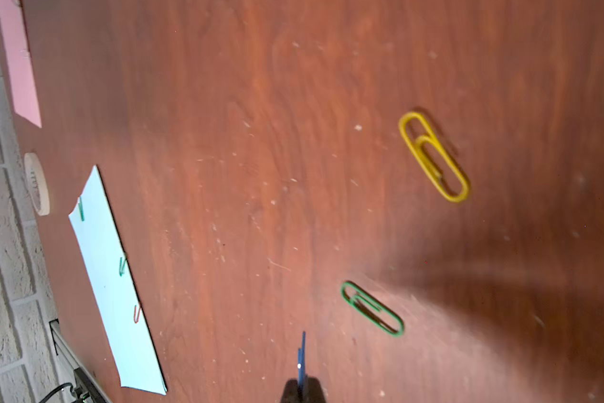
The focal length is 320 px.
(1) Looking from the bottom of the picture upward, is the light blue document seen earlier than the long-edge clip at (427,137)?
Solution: yes
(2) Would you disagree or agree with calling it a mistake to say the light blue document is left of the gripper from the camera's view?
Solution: disagree
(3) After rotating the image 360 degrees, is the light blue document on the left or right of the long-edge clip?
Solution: left
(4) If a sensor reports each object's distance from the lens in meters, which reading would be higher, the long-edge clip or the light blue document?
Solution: the light blue document
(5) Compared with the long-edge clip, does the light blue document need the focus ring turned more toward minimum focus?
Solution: no
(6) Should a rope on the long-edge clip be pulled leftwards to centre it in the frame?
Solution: yes
